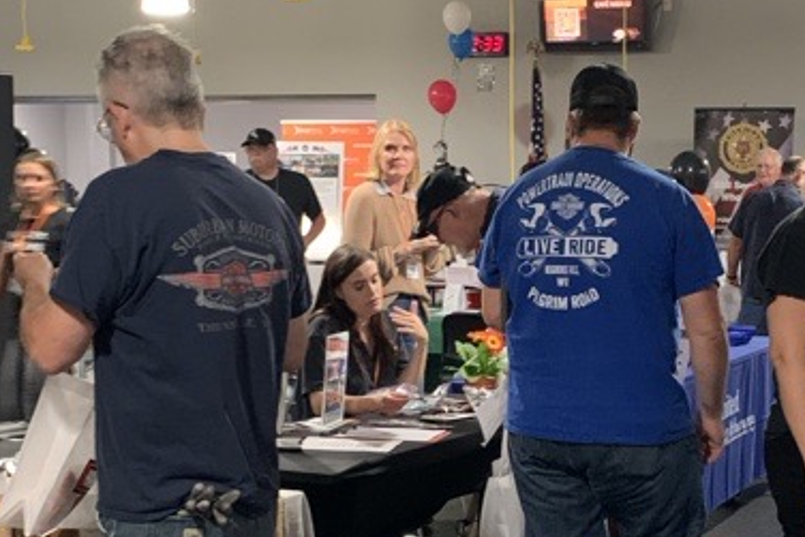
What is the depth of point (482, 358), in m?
5.441
